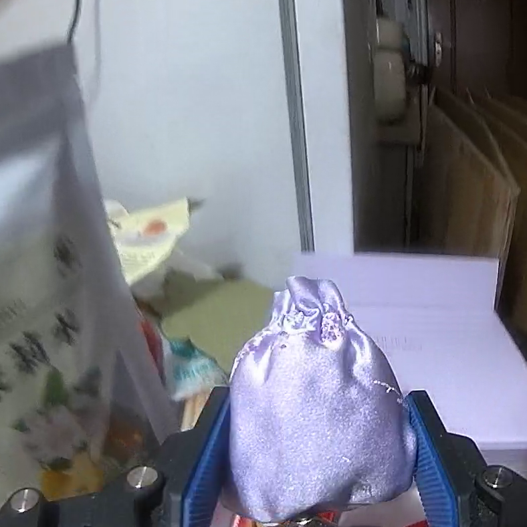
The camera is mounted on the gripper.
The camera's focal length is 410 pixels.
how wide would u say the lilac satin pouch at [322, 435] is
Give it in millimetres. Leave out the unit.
45
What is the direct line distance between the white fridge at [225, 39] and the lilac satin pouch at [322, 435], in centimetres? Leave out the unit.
36.1
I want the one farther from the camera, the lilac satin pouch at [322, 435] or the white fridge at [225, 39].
white fridge
